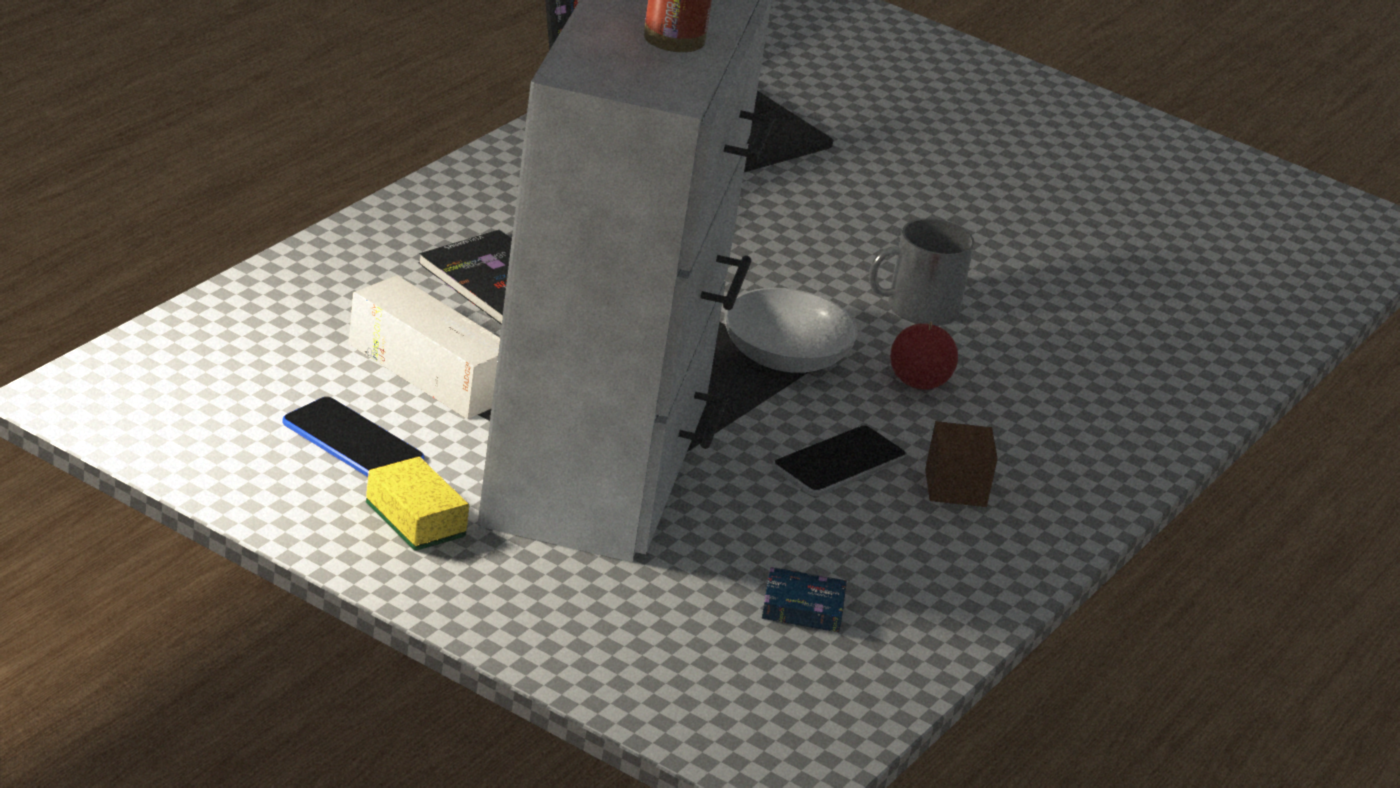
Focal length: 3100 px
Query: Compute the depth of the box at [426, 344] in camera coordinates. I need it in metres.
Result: 3.4 m
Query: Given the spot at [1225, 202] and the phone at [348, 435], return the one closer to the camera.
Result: the phone at [348, 435]
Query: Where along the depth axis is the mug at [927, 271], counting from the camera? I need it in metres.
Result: 3.6 m
